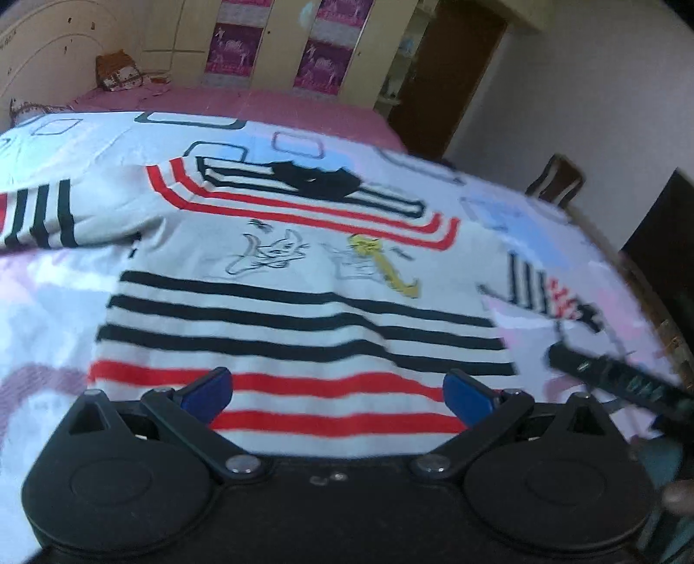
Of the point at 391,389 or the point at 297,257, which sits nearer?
the point at 391,389

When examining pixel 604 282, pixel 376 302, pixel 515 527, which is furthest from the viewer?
pixel 604 282

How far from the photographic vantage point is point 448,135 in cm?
320.4

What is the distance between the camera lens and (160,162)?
0.42 metres

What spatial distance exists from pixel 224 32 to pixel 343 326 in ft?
8.70

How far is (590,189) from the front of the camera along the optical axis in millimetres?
1710

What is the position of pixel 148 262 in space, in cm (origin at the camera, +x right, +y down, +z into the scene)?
(-18.5, -3.1, 27.1)

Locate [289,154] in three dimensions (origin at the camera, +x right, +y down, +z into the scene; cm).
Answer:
(-9.8, -26.7, 56.8)

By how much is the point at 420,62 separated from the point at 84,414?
346.9 centimetres

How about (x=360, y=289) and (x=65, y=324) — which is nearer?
(x=65, y=324)

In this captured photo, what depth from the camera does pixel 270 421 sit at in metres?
0.20

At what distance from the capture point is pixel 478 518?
0.139ft

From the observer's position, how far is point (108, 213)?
0.28 meters

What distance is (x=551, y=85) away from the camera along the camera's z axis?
1914 millimetres

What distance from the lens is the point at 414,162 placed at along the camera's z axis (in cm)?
77.0

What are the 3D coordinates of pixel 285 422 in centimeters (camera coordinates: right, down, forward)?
(-3.8, 8.8, 20.8)

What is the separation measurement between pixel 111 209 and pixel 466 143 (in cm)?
360.7

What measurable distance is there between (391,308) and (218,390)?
0.23 metres

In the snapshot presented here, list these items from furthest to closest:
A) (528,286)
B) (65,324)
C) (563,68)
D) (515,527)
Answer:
1. (563,68)
2. (528,286)
3. (65,324)
4. (515,527)

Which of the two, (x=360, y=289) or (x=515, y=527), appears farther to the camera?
(x=360, y=289)

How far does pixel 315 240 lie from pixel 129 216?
21.9cm

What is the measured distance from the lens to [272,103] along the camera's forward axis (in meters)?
1.55

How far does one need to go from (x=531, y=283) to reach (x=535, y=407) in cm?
49.0
